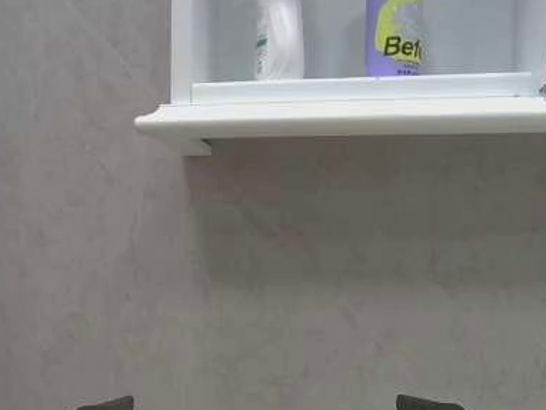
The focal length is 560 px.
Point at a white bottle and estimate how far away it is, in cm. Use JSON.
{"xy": [280, 27], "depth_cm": 44.8}
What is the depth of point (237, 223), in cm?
54.1
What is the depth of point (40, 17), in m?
0.567
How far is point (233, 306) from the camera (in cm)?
54.7
